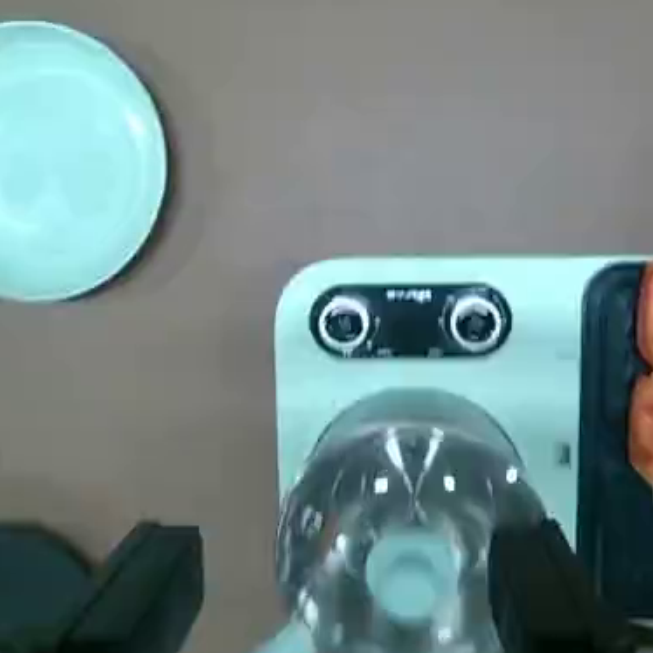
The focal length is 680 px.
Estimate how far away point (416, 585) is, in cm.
34.8
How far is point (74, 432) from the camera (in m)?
0.529
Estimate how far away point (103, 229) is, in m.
0.503
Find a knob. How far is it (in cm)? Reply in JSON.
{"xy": [343, 320], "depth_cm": 45.0}
